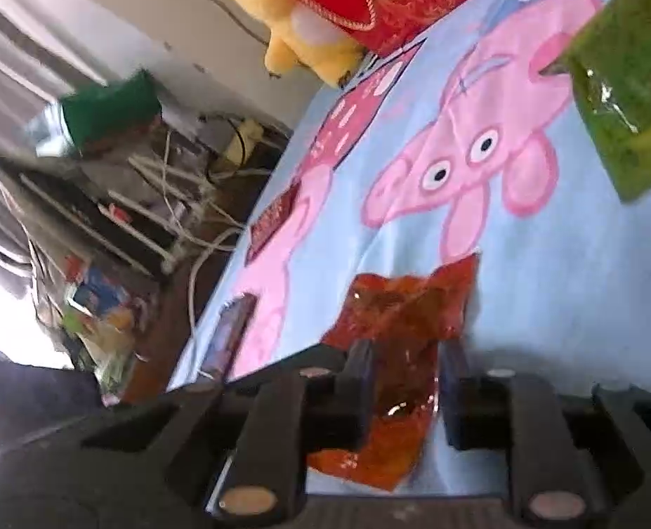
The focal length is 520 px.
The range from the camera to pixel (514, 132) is 20.4 cm.
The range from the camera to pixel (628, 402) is 7.5 cm.
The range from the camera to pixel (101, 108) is 83.4 cm.
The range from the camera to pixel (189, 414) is 8.3 cm.
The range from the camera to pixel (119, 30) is 76.6 cm.
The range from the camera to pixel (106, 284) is 76.6 cm.
